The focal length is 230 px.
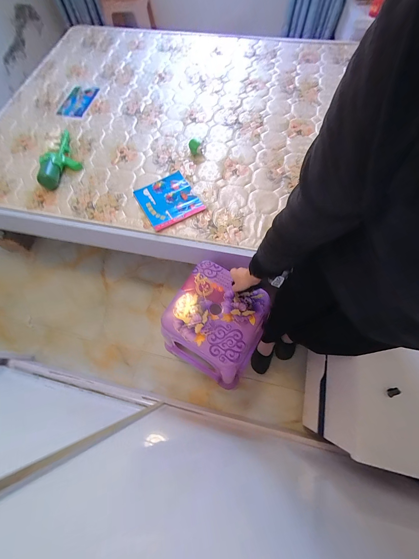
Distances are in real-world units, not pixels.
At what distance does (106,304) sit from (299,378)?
98.2cm

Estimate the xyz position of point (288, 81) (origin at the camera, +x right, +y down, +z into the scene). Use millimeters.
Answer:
(429, -1069, 1251)

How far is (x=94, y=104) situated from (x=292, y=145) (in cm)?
98.9

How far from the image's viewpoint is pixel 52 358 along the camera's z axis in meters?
1.089

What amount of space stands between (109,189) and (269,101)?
927 millimetres

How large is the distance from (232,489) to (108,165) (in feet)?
4.160

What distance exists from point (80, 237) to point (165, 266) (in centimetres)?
40.6

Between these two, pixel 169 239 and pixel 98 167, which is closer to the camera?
pixel 169 239

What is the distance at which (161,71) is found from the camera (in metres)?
1.302

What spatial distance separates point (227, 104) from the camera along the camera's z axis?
1189 mm

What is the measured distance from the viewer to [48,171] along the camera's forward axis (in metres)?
0.937

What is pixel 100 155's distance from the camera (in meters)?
1.019

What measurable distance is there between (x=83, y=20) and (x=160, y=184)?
124.7 centimetres

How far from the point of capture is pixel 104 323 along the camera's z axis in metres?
1.160

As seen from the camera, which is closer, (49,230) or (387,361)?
(387,361)

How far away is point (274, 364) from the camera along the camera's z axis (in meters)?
1.040

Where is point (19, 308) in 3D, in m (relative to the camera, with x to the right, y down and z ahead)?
(-0.953, 0.144, 1.156)

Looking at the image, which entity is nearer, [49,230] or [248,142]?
[49,230]

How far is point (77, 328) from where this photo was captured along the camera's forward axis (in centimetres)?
117.0

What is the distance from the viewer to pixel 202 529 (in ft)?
1.913

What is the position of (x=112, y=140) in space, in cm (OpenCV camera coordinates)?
(-44.1, -63.4, 105.6)

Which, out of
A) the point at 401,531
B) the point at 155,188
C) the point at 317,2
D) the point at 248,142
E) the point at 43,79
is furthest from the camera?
the point at 317,2

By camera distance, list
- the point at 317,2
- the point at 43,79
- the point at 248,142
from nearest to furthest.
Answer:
the point at 248,142, the point at 43,79, the point at 317,2
